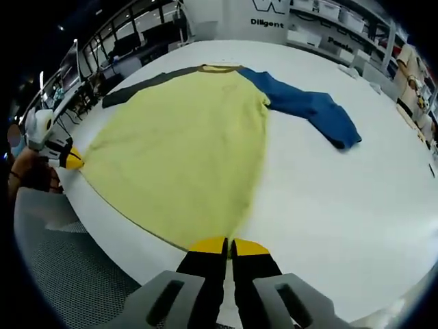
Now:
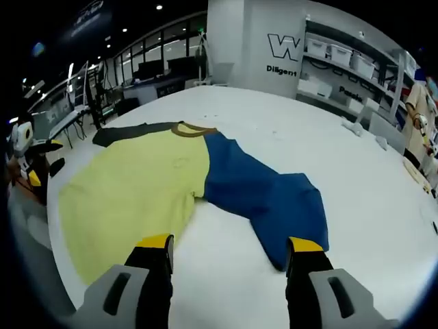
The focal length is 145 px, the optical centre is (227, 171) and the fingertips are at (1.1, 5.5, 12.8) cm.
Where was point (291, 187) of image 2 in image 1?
[324, 101]
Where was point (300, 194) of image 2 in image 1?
[330, 106]
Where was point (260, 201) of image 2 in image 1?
[309, 107]
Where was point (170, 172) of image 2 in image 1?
[221, 96]
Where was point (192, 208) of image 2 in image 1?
[267, 113]
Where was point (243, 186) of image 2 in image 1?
[293, 97]
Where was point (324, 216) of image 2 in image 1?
[351, 121]
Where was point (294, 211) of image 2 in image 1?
[332, 115]
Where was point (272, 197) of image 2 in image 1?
[316, 105]
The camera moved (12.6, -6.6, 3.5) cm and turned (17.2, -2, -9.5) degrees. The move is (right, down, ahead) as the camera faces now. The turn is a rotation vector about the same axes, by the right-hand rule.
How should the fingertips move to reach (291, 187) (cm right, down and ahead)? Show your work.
Match in image 1: (324, 101)
Lens distortion: too large to triangulate
Estimated depth ≈ 21.6 cm
Right of the camera ≈ 10.4 cm
Down from the camera ≈ 2.5 cm
From the fingertips = (right, down, depth) - fingertips = (10.4, 2.5, 21.6) - (1.1, 5.5, 12.8) = (9.3, -3.0, 8.8) cm
Between the fingers? no
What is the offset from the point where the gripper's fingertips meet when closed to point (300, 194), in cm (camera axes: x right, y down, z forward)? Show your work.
Match in image 1: (330, 106)
Lens distortion: too large to triangulate
Estimated depth ≈ 21.0 cm
Right of the camera ≈ 11.7 cm
Down from the camera ≈ 3.6 cm
From the fingertips = (right, down, depth) - fingertips = (11.7, 3.6, 21.0) - (1.1, 5.5, 12.8) = (10.6, -1.9, 8.2) cm
Between the fingers? no
